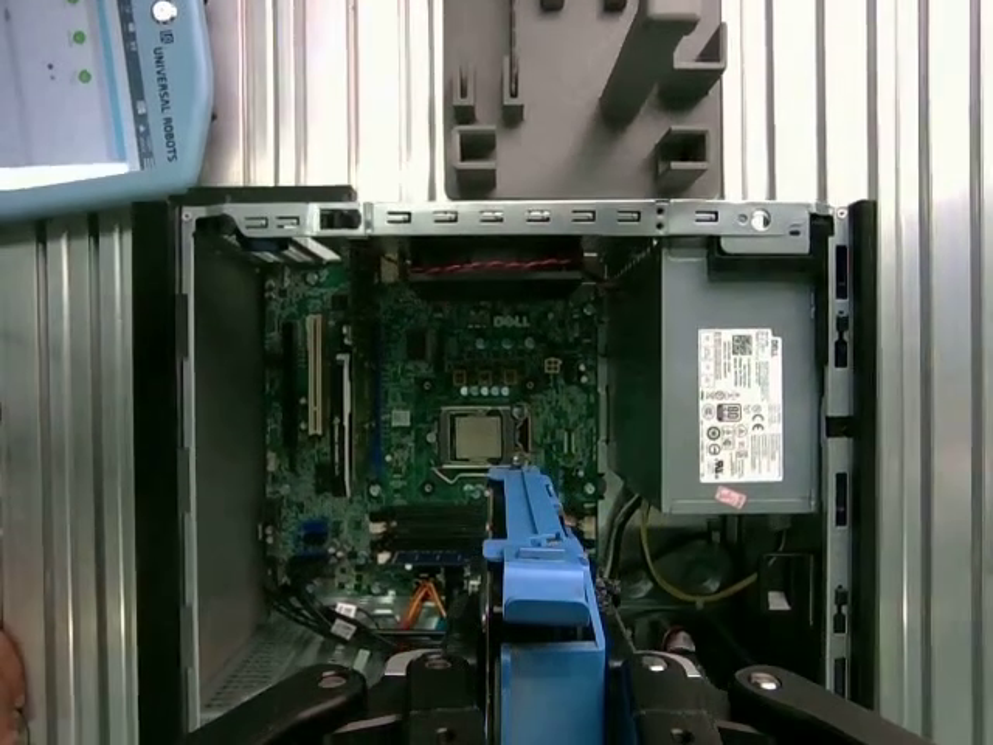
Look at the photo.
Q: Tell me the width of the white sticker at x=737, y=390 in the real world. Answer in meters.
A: ~0.04 m.
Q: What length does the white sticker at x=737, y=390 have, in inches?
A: ~3 in.
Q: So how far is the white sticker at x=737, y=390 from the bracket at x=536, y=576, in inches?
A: ~8 in.
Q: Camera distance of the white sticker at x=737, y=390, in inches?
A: ~12 in.
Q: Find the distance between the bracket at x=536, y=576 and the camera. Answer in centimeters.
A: ~13 cm.
